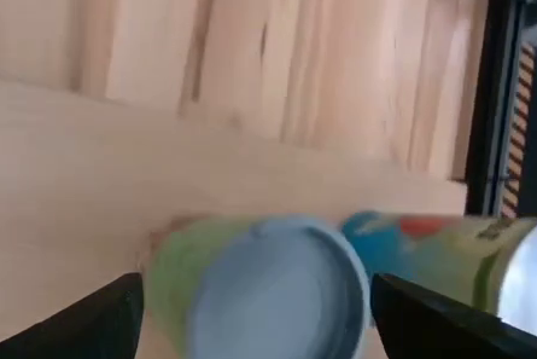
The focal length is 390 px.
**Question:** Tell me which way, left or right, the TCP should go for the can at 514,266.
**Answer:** right

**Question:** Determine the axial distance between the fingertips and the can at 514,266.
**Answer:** 3.0 cm

